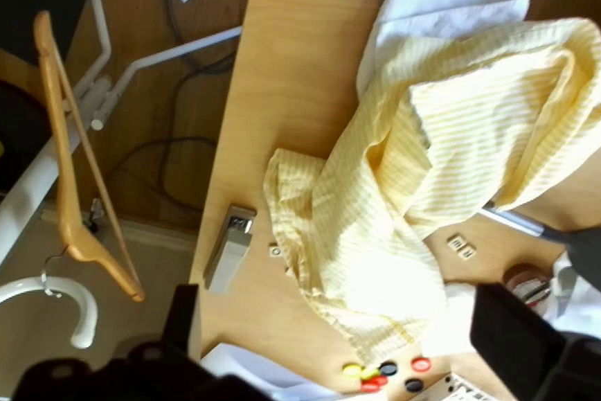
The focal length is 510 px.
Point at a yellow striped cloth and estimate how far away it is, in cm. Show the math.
Pixel: (487, 113)
Edges: (299, 289), (588, 21)
Span in pixels = sqrt((588 - 299)^2 + (289 - 21)^2) = 394 px
Physical span ≈ 43.9 cm
Distance = focal length * physical span / span in pixels = 510 * 43.9 / 394 = 56.8 cm
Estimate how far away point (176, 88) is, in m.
1.34
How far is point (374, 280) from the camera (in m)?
0.64
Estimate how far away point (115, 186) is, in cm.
153.5
